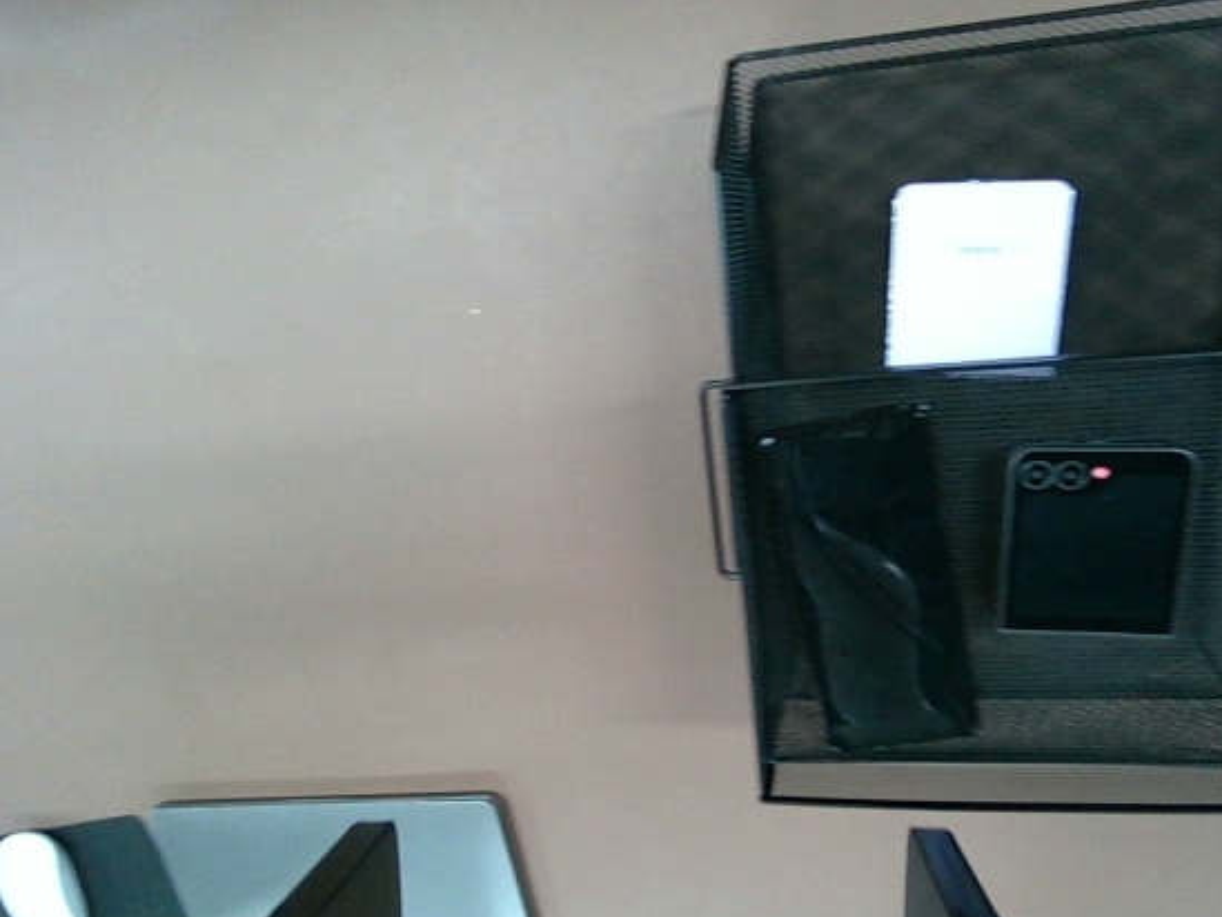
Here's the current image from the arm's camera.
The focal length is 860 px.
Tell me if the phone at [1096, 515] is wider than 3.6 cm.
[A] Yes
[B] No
A
